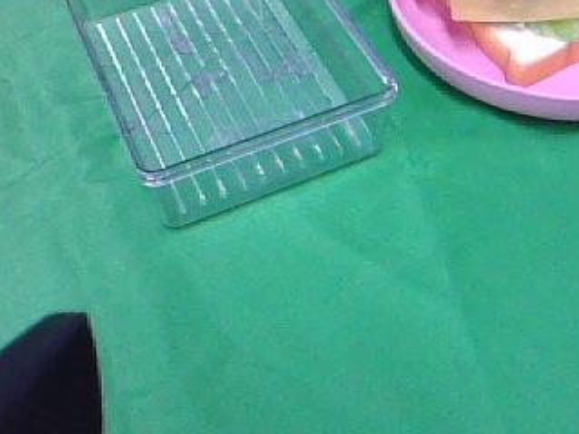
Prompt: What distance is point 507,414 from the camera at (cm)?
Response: roughly 38.3 cm

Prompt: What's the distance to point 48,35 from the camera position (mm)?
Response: roughly 548 mm

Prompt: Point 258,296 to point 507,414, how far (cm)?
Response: roughly 12.4 cm

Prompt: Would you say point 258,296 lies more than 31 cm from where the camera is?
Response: yes

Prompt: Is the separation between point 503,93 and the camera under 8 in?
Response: no

